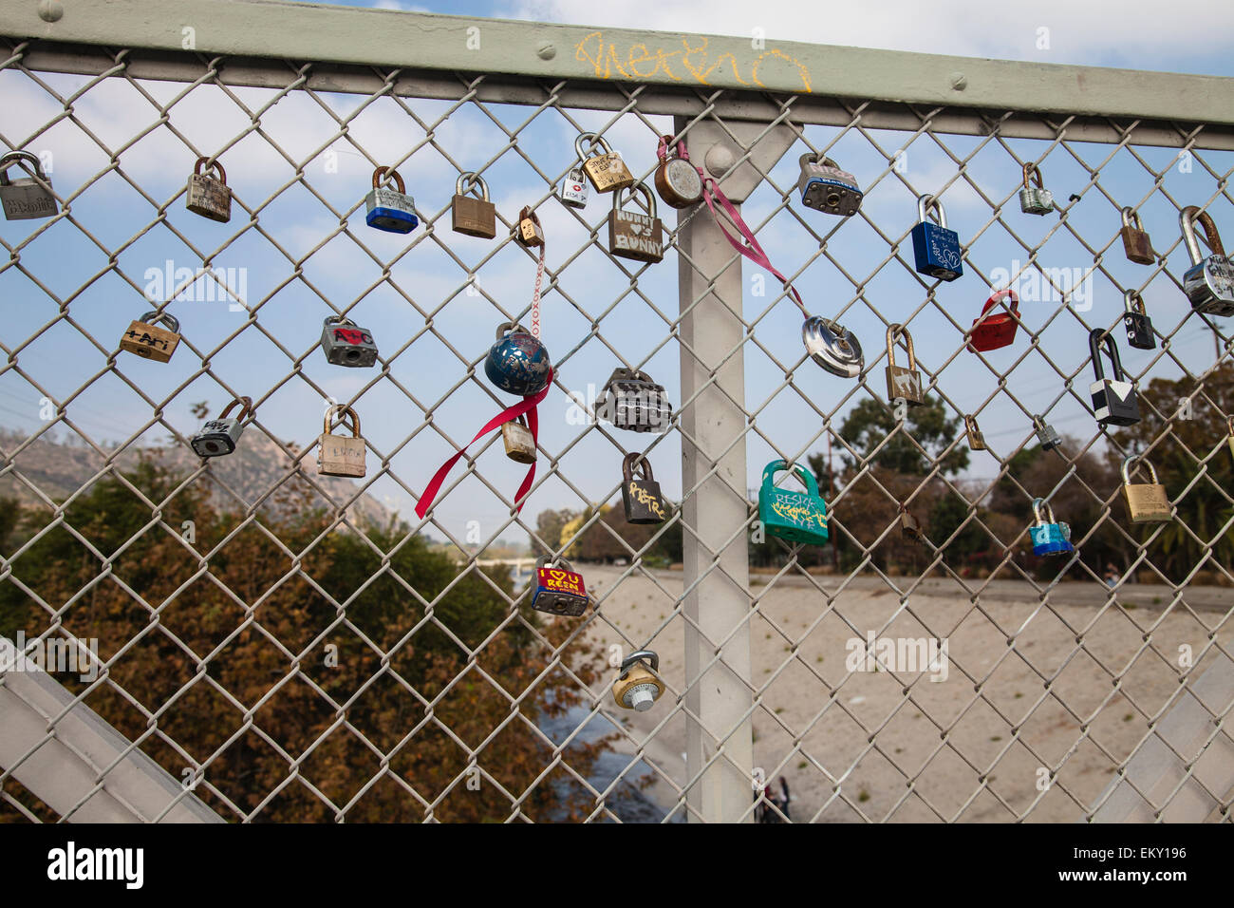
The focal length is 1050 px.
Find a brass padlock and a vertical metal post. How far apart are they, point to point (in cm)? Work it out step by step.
Brass padlock: pixel (636, 230), depth: about 82.7 cm
Vertical metal post: pixel (719, 488), depth: about 85.2 cm
Difference across the image: about 21.6 cm
Depth difference = 85.2 - 82.7 = 2.5 cm
Distance = sqrt(difference across the image^2 + depth difference^2) = sqrt(21.6^2 + 2.5^2) = 21.7 cm
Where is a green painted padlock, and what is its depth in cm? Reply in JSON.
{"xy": [793, 506], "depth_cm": 84.7}
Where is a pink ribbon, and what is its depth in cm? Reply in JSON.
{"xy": [479, 435], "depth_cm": 80.6}
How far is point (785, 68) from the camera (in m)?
0.881
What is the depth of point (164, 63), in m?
0.792
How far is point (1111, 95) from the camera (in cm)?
97.5
